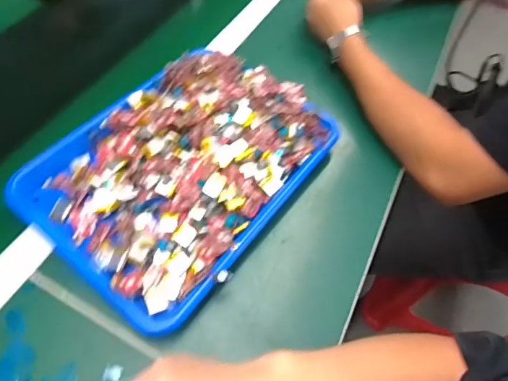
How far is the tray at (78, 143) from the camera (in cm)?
48.1
